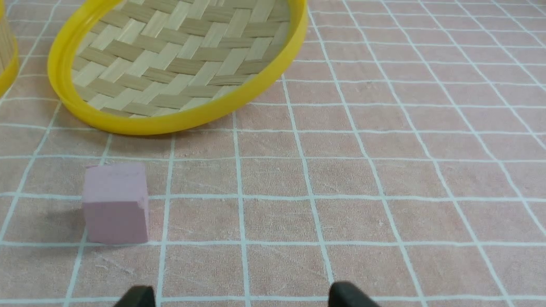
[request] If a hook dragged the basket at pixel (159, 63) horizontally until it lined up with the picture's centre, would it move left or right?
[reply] right
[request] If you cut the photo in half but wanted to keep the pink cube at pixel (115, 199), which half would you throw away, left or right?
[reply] right
